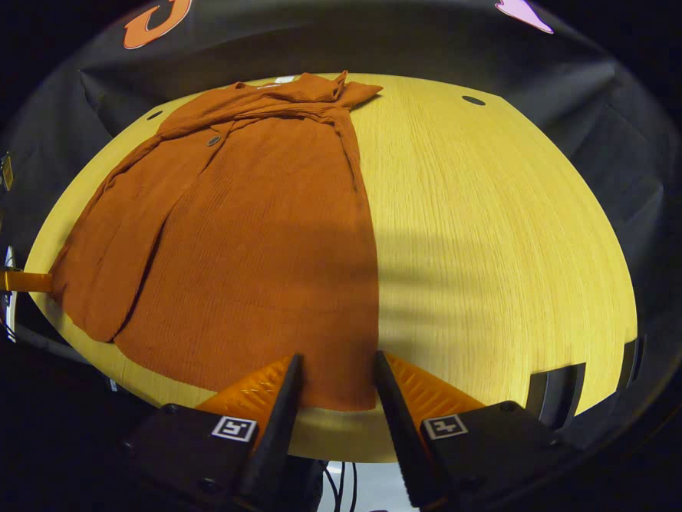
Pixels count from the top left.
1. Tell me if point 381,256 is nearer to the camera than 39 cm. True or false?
true
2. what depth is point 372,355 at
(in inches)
5.7 in
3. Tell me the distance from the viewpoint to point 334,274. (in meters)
0.175 m
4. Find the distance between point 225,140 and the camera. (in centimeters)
27.6 cm
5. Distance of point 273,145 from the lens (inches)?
10.3 in
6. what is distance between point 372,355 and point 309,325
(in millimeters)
46 mm
